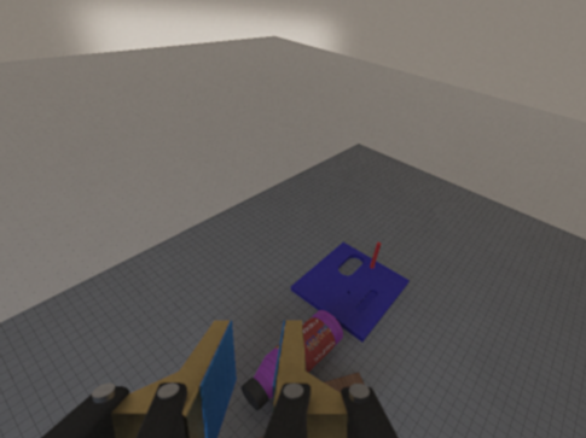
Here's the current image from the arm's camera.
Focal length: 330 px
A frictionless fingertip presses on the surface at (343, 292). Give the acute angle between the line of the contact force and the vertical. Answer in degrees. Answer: 0°
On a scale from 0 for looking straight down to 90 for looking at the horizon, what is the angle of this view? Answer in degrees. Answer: 52°
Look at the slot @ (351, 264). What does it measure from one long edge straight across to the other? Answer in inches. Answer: 1.0 inches
